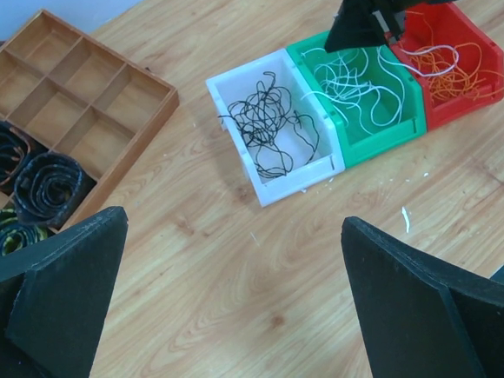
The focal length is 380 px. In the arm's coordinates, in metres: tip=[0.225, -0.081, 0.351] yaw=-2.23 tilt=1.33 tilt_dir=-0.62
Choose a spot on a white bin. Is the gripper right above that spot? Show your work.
White bin: at (231, 86)
Spot straight below the gripper: (273, 310)
Gap right in the image ≈ -0.046 m
Gap up in the image ≈ 0.283 m
Image right, in the arm's axes = (cos(yaw), sin(yaw)) = (cos(-2.23), sin(-2.23)) = (-0.612, -0.790)
Image up, in the arm's axes = (-sin(yaw), cos(yaw)) = (0.790, -0.612)
Move = gap right · image right + gap up · image up = -0.046 · (-0.612, -0.790) + 0.283 · (0.790, -0.612) = (0.252, -0.137) m
New position = tip + move = (0.225, -0.081) + (0.252, -0.137) = (0.477, -0.218) m
Distance to move = √(0.252² + (-0.137)²) = 0.287 m
Lined up (within 0.02 m)? 0.287 ≥ 0.02, so no
